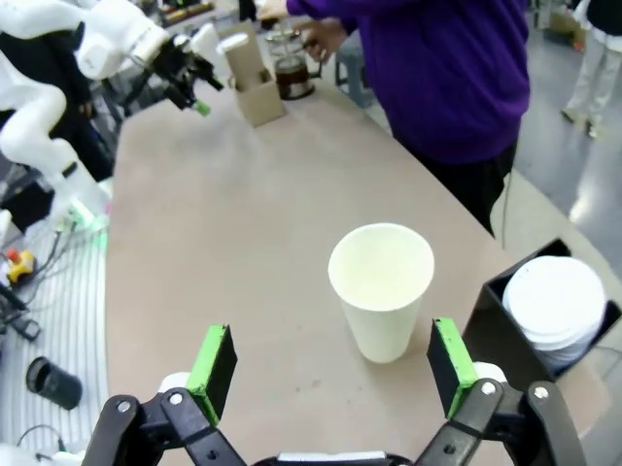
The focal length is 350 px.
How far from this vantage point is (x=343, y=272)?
1.044 feet

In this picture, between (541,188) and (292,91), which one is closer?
(292,91)

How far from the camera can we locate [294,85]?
0.819 meters

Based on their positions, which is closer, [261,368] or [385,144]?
[261,368]

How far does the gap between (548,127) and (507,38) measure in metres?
2.175

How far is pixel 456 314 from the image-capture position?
1.362 ft

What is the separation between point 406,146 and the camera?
71.9 cm

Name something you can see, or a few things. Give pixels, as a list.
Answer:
- glass jug (289, 73)

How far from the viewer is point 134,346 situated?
463 millimetres

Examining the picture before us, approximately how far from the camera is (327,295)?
1.532 ft

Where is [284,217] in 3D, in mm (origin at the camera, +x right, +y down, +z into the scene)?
(-44, -36, 575)

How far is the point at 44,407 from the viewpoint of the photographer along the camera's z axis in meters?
0.540

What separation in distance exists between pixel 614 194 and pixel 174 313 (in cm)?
232.7

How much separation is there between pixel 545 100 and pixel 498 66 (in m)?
2.571

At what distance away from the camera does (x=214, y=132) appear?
31.63 inches

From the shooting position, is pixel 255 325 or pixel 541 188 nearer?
pixel 255 325

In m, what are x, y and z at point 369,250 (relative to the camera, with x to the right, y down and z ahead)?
(0.055, 0.010, 0.331)

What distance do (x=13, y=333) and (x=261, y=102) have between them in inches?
35.34
